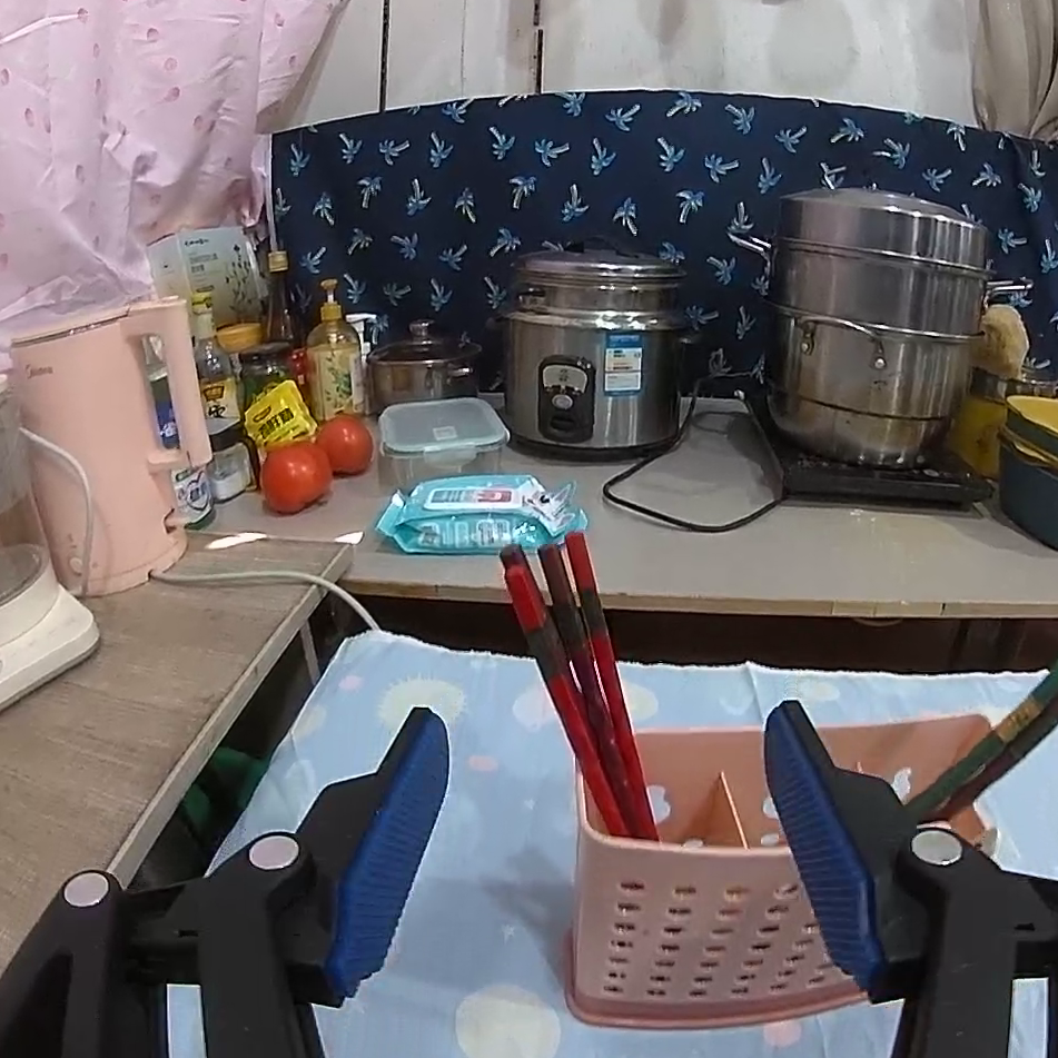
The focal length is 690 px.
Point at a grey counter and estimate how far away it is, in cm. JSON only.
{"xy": [823, 560], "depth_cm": 66.6}
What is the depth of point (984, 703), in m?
0.49
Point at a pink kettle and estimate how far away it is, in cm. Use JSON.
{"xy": [107, 448], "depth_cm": 47.0}
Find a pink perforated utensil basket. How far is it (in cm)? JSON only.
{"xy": [700, 915], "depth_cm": 22.7}
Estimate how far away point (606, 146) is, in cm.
95.0
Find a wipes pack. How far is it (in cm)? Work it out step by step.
Pixel: (480, 514)
Opposite edges: (381, 514), (584, 514)
Size in pixels = 584 - 381 = 203 px
Real size ≈ 20.5 cm
Distance from the camera = focal length * real size / size in pixels = 690 * 20.5 / 203 = 69.7 cm
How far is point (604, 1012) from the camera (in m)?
0.27
